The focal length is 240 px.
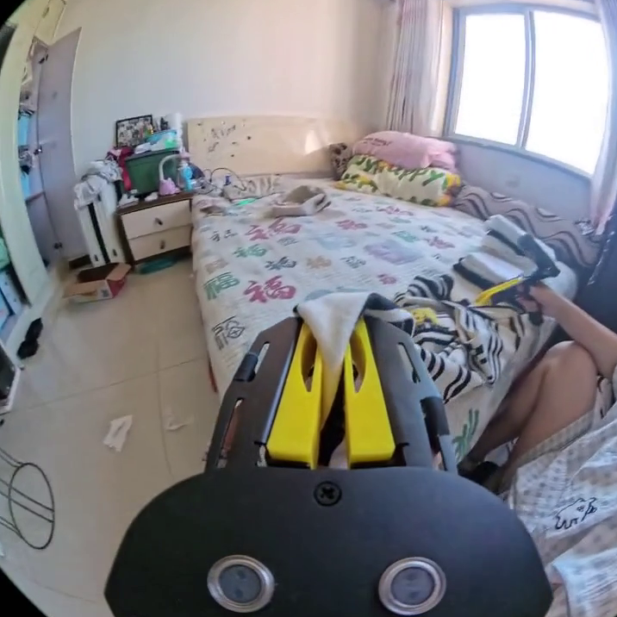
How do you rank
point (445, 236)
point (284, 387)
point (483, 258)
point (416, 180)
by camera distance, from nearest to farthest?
1. point (284, 387)
2. point (483, 258)
3. point (445, 236)
4. point (416, 180)

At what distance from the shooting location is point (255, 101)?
1715mm

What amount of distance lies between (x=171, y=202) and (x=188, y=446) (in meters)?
1.537

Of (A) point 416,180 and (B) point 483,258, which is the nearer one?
(B) point 483,258

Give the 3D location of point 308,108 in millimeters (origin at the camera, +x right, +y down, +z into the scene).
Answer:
(-52, -1993, 1931)

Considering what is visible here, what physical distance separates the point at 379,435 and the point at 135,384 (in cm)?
117.5

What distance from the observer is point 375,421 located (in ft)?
0.219

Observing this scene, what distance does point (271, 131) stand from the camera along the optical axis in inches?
75.51

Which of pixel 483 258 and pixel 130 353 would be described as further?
pixel 130 353

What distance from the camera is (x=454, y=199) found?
1.496 metres

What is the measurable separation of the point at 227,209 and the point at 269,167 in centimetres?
117.9

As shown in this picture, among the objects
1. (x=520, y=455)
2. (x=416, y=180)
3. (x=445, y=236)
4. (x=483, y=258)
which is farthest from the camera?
(x=416, y=180)

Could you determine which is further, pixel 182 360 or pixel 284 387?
pixel 182 360

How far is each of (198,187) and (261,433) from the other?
1978 mm

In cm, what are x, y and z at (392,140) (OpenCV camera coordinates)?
(66.8, -140.1, 164.7)

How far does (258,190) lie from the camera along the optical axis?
5.113ft

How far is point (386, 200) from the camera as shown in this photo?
1.500 m

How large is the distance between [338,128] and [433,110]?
100.5 cm

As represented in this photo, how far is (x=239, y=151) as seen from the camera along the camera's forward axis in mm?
1884

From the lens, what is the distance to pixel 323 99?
1.921 m

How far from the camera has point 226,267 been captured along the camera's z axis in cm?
68.6

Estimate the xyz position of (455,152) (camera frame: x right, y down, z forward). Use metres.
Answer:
(1.217, -1.331, 1.551)

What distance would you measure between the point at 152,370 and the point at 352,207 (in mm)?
1297
